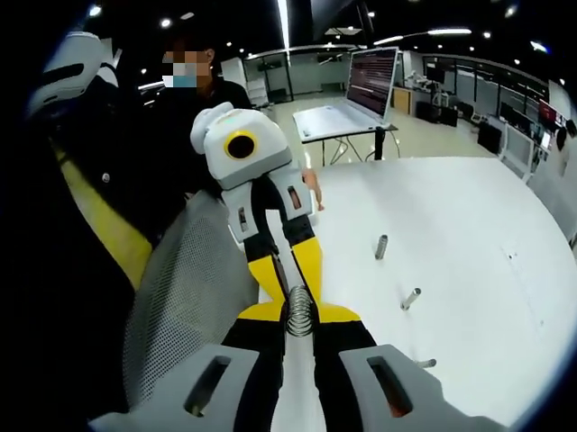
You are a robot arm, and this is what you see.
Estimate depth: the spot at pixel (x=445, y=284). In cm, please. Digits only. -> 25.3
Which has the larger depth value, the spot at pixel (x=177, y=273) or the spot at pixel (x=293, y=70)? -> spot at pixel (x=293, y=70)
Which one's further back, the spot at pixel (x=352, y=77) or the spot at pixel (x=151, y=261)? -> spot at pixel (x=352, y=77)
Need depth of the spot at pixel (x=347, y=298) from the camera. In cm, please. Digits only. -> 28.6
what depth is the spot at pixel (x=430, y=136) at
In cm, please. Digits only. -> 267.3
